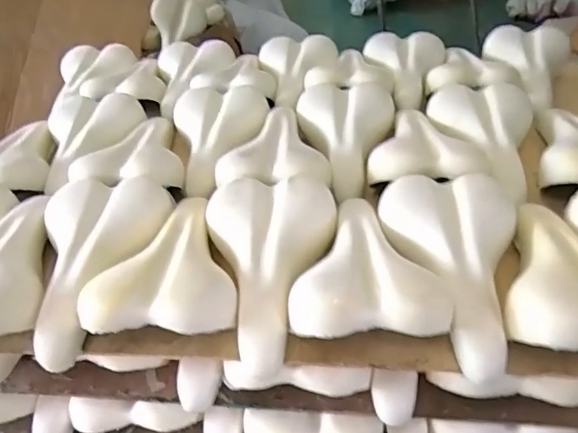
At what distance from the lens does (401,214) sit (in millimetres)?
612

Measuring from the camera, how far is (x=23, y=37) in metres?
1.709

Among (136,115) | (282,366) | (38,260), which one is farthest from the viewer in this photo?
(136,115)

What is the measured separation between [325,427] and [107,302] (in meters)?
0.275

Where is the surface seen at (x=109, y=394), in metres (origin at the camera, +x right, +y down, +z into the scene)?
(-0.215, 0.214, 0.609)

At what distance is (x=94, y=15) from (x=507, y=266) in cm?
162.0

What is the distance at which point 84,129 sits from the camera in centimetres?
85.2

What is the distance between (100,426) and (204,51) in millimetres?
724

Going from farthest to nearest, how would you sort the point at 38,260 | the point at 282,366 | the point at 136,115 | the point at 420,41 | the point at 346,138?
the point at 420,41 > the point at 136,115 > the point at 346,138 > the point at 38,260 > the point at 282,366

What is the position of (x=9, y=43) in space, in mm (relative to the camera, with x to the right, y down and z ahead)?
(-927, -576, 1690)

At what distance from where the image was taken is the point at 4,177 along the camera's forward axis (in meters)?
0.724

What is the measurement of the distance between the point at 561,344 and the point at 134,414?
466mm

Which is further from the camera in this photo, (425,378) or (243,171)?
(243,171)

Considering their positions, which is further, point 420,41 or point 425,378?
point 420,41

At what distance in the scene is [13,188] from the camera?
728 millimetres

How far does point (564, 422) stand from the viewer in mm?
547

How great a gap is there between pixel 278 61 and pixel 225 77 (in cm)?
16.0

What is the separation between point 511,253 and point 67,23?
1.635 meters

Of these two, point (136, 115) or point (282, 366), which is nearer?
point (282, 366)

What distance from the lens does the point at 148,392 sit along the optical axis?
60.4cm

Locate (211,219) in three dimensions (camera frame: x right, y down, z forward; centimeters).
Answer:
(-9.5, 0.4, 62.8)

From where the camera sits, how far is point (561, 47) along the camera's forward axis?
0.971 meters

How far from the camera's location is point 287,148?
0.736 meters
